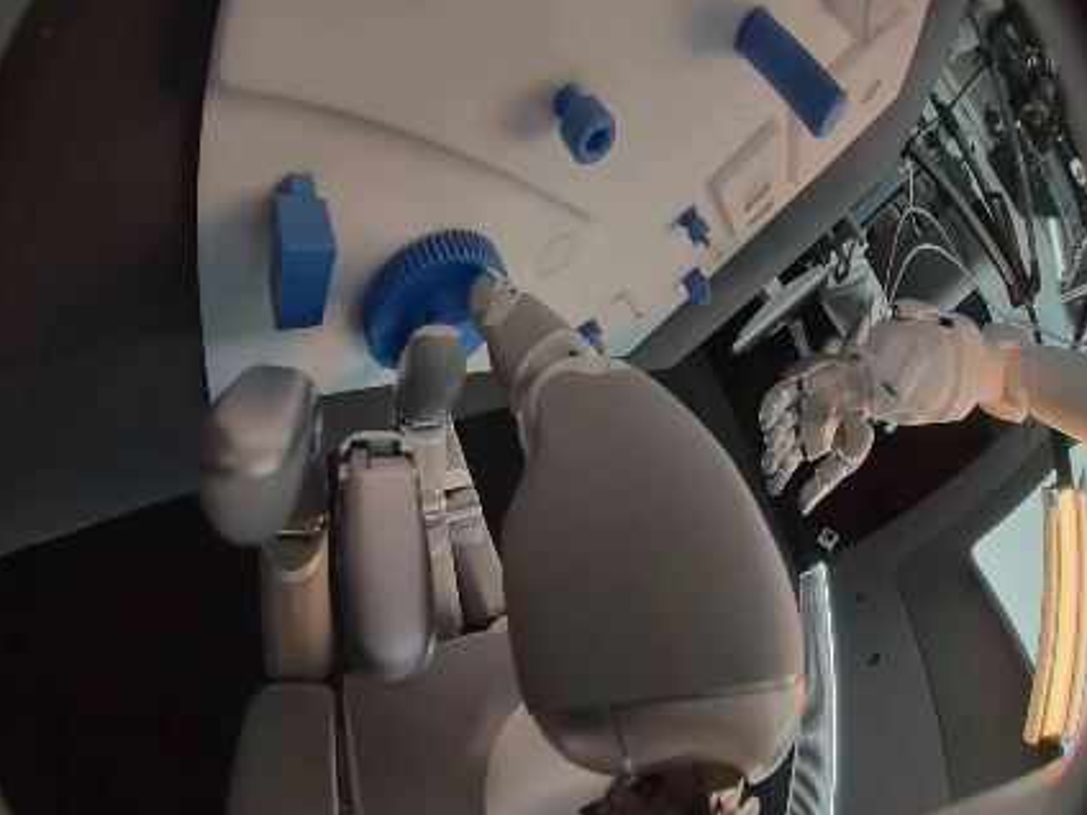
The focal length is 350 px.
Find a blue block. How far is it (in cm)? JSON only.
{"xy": [301, 247], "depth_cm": 6.1}
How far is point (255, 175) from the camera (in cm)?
6.2
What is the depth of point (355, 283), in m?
0.115
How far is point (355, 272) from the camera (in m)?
0.111
